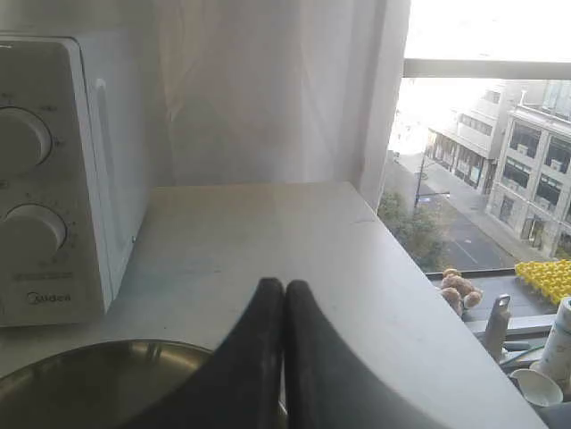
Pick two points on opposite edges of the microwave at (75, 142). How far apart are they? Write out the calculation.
True span ≈ 24.3 cm
Opposite edges: (75, 35), (75, 322)
Span in pixels = 322 - 35 = 287 px
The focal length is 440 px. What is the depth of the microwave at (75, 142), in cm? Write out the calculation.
Distance = focal length * true span / span in pixels = 440 * 24.3 / 287 = 37.3 cm
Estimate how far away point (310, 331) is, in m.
0.088
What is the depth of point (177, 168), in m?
0.775
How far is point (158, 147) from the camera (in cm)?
73.5
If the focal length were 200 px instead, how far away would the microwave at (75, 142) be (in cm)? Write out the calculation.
Distance = focal length * true span / span in pixels = 200 * 24.3 / 287 = 16.9 cm
